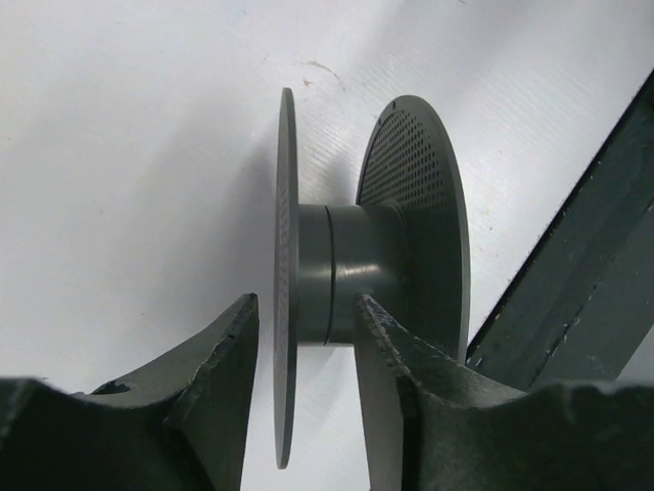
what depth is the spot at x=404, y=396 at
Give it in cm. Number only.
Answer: 7.3
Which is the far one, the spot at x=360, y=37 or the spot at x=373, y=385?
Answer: spot at x=360, y=37
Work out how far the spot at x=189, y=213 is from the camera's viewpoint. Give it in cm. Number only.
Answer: 33.2
